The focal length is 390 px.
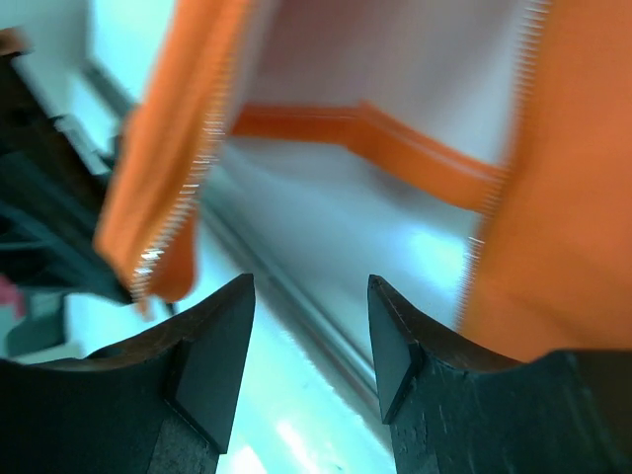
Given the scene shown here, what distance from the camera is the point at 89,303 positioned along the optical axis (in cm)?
72.4

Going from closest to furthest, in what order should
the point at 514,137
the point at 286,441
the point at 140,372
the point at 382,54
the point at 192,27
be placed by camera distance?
the point at 140,372 → the point at 192,27 → the point at 514,137 → the point at 382,54 → the point at 286,441

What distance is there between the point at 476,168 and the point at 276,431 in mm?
247

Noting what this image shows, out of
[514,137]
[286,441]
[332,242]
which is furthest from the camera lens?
[286,441]

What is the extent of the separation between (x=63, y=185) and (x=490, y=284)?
0.576ft

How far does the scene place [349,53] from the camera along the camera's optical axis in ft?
0.69

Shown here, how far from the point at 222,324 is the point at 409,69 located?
14.5 cm

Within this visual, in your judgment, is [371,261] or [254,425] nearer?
[371,261]

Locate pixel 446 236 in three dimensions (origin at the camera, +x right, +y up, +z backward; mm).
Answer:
(58, -1, -184)

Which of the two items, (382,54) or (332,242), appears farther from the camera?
(332,242)

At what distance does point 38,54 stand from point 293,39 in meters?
0.50

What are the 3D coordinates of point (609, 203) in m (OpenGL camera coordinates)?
(0.098, 0.010, -0.132)

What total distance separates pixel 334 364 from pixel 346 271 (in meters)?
0.06

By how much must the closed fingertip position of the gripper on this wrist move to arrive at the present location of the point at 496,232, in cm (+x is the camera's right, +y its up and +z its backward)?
(7.7, 2.0, -1.2)

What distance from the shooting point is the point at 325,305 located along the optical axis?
0.25m

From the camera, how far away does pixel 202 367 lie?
8.6cm

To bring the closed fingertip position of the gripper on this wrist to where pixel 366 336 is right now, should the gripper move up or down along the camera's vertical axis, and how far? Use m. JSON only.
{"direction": "down", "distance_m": 0.041}

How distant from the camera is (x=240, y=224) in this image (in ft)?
1.04

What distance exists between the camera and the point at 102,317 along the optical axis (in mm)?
666

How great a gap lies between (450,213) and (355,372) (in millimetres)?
118

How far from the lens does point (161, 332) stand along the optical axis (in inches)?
3.48

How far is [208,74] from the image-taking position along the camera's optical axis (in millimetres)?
99

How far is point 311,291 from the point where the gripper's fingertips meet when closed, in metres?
0.11

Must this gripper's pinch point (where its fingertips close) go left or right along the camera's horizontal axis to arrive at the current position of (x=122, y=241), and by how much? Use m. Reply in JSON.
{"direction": "left", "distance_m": 0.057}

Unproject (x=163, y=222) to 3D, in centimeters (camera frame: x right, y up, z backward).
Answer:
(-4.9, 0.3, -11.7)

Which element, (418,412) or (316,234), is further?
(316,234)

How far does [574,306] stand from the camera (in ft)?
0.47
